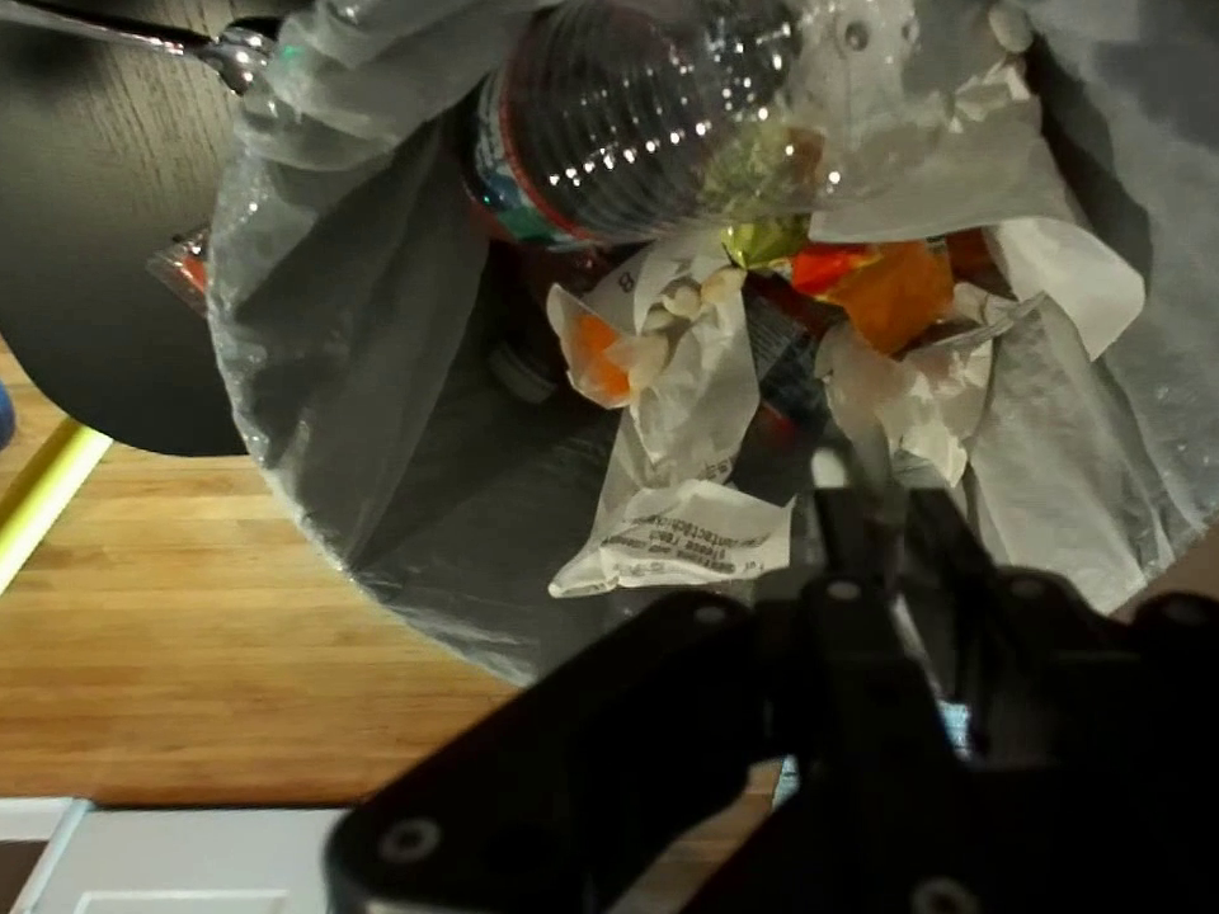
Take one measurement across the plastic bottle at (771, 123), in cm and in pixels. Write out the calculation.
Actual size ≈ 12.6 cm
Edges: (469, 123), (947, 123)
Size in pixels = 947 - 469 = 478 px
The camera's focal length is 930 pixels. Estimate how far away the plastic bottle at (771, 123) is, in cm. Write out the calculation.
Distance = focal length × actual size / size in pixels = 930 × 12.6 / 478 = 24.5 cm
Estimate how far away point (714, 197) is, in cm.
25.5
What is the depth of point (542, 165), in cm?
24.5
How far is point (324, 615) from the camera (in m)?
2.053
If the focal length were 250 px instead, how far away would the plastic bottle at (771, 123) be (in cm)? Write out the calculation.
Distance = focal length × actual size / size in pixels = 250 × 12.6 / 478 = 6.6 cm
